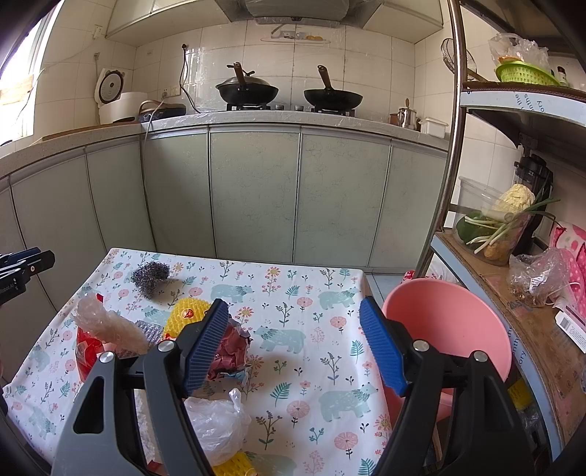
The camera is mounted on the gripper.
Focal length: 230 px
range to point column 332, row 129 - 84.0 cm
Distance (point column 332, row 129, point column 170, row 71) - 131.1 cm
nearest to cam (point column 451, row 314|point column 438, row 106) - point column 451, row 314
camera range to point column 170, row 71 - 109.0 cm
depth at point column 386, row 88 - 117.1 cm
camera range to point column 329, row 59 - 109.9 cm
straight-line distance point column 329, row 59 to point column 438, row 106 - 74.9 cm
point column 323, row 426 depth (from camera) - 16.6 cm
